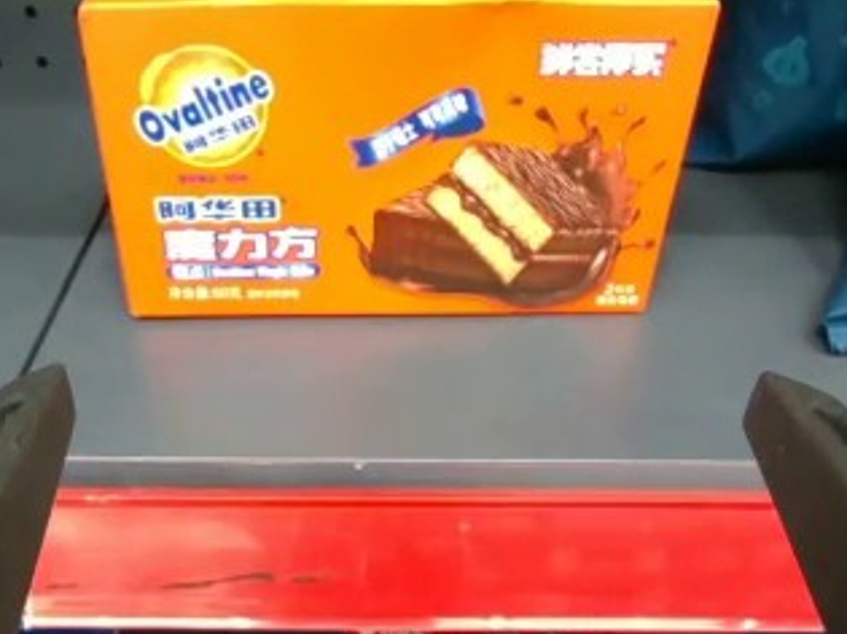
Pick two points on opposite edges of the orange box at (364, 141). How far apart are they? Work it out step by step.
True span ≈ 18.0 cm
Opposite edges: (100, 141), (684, 141)
Span in the image = 684 − 100 = 584 px
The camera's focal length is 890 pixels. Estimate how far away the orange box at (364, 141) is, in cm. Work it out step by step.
Distance from the camera = focal length × true span / span in the image = 890 × 18.0 / 584 = 27.4 cm
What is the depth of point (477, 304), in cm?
30.9
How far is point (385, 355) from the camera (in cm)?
29.1
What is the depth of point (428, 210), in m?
0.289
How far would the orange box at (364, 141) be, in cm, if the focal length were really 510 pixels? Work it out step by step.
Distance from the camera = focal length × true span / span in the image = 510 × 18.0 / 584 = 15.7 cm
